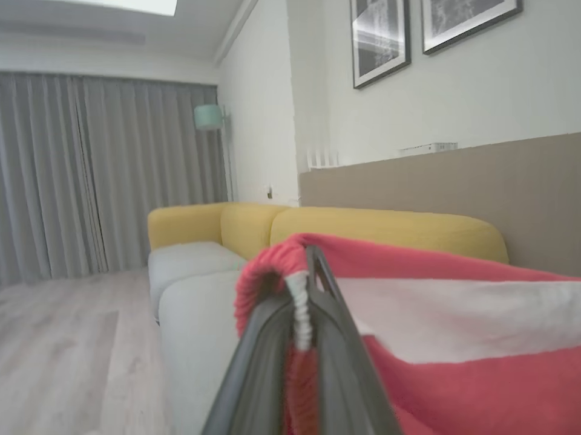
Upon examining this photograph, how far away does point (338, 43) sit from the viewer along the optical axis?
197.4 centimetres

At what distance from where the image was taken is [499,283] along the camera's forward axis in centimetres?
13.2

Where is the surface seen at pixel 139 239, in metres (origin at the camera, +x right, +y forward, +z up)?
(-1.721, 3.383, -0.253)

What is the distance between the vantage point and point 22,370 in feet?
4.444

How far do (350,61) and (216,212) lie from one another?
1.717 metres

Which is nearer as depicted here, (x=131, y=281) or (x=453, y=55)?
(x=453, y=55)

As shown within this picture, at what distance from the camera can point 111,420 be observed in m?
1.019

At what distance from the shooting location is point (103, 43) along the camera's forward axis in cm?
315.3

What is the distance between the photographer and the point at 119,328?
69.96 inches

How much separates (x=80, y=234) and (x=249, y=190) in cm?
186.7

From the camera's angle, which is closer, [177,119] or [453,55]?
[453,55]

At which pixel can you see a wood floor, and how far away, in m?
(19, 351), 1.536 m

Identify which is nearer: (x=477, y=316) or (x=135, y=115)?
(x=477, y=316)

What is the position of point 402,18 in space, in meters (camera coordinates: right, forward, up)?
(0.555, 1.459, 0.987)

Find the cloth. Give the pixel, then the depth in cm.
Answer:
(485, 362), 11.7 cm

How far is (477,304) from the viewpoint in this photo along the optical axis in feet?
0.400

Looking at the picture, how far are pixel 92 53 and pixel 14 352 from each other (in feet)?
9.763

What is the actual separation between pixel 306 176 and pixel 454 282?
72.22 inches

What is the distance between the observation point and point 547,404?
11.2 cm
